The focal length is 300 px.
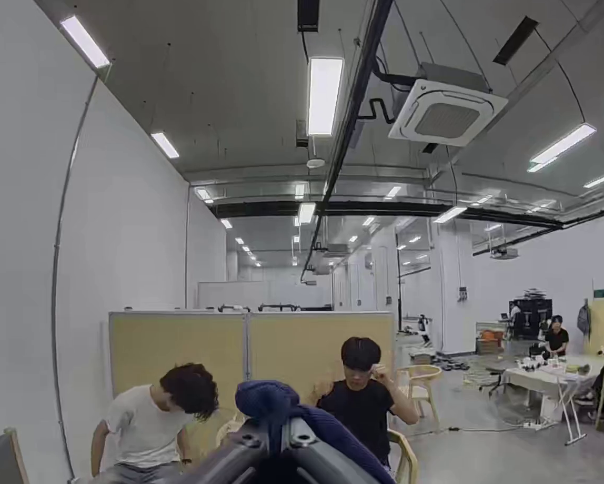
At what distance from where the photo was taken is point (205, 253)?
4537 millimetres

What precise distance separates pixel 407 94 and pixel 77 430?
3827 millimetres

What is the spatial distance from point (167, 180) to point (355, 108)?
227.9 centimetres

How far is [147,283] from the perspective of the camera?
2.515 meters

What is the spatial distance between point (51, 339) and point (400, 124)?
3.537 meters

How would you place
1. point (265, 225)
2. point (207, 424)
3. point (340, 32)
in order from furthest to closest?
1. point (265, 225)
2. point (340, 32)
3. point (207, 424)

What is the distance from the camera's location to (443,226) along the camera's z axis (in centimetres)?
748.1

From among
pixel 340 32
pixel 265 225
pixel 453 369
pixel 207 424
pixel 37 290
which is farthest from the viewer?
pixel 265 225

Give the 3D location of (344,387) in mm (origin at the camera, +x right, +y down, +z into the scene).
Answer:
(234, 751, 1422)

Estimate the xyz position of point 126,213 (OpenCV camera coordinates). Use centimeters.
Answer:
(-144.1, -28.1, 219.8)

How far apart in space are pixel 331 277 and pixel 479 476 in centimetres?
547.2

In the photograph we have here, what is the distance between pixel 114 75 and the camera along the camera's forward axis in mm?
3994

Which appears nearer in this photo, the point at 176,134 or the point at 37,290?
the point at 37,290

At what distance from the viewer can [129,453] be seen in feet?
3.314

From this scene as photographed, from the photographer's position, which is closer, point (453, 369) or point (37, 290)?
point (37, 290)

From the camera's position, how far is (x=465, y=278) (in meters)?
7.237

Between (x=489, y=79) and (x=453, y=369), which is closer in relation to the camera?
(x=489, y=79)

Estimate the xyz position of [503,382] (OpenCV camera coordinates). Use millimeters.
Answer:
(3037, 1907, 3443)

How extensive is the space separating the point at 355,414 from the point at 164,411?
94.6cm

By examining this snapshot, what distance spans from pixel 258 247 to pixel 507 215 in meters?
6.604

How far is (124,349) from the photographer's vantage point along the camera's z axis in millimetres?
1713

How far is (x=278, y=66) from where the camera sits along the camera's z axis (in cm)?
445.0

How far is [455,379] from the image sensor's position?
480.0 cm
